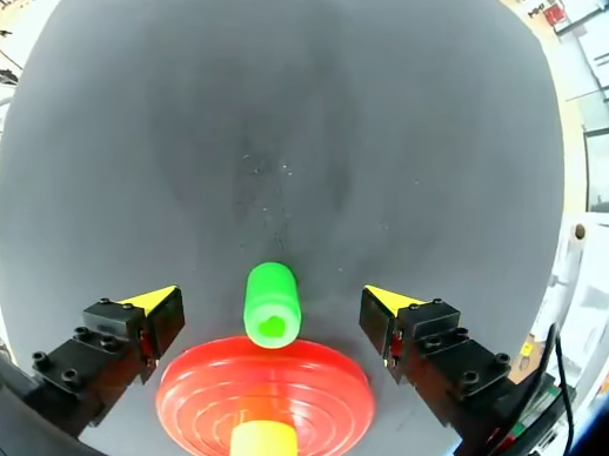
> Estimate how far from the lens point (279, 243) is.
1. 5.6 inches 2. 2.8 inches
1.
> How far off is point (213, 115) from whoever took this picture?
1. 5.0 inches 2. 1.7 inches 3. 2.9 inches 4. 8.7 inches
1.
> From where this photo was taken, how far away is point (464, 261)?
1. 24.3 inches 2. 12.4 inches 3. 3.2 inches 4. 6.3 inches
4.
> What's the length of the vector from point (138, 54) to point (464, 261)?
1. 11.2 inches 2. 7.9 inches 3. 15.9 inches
1.
